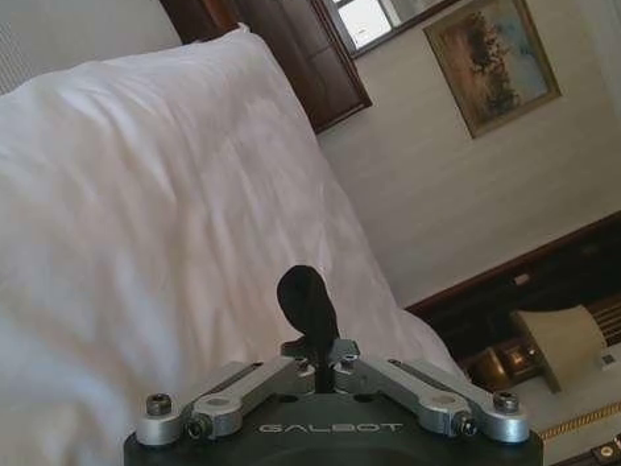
I'd like the distance from the camera to the spot at (224, 284). Use inches.
around 14.4 inches
Estimate the distance from the camera to the spot at (502, 206). Use inches.
around 143.3 inches
Give me the depth of the spot at (108, 299). Use inches.
around 9.0 inches
depth of the spot at (102, 416)
Use inches.
around 7.9 inches
Guess how far the spot at (330, 193) is from the lens. Use inches.
around 44.7 inches
Check which of the spot at (439, 168) and the spot at (102, 56) is farther from the camera.
the spot at (439, 168)
